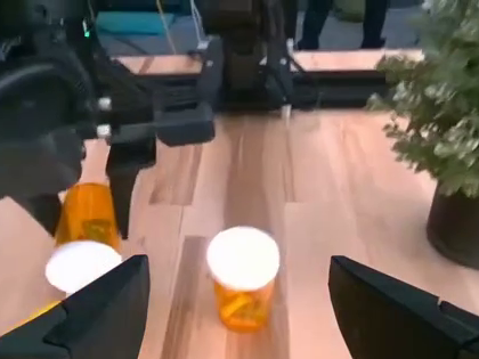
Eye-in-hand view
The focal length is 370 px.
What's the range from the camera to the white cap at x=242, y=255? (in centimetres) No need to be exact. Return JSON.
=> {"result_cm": 23}
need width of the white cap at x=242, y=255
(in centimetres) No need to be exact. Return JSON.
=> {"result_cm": 4}
